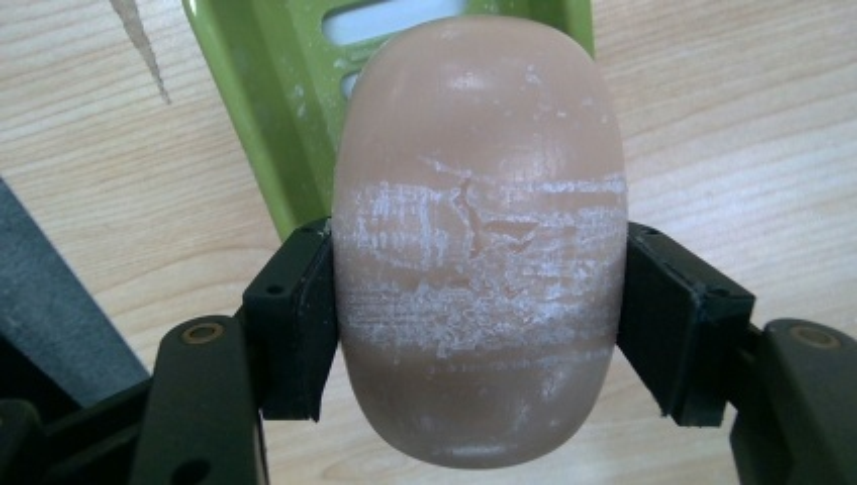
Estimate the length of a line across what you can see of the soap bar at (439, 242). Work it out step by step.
Real size ≈ 5.5 cm
Edge pixels: (334, 242), (623, 242)
Size in the image = 623 − 334 = 289 px
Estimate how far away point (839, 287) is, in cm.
17.3
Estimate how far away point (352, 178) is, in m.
0.080
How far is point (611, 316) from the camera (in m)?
0.087
